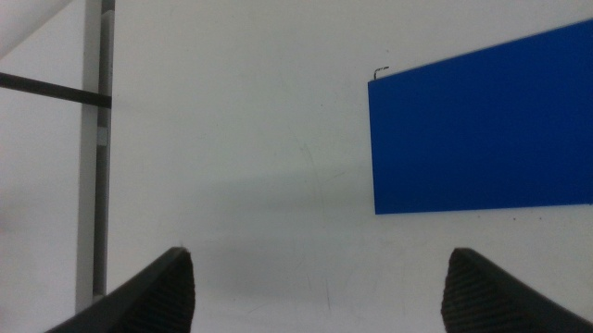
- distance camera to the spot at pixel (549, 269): 23.0 cm
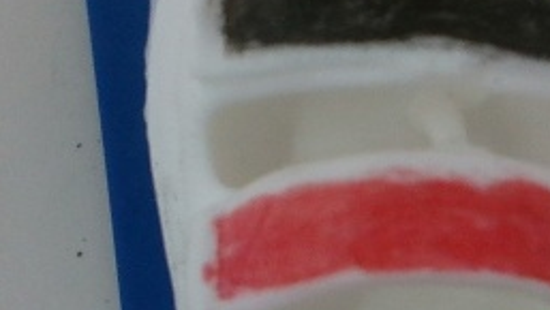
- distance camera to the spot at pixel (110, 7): 16.0 cm
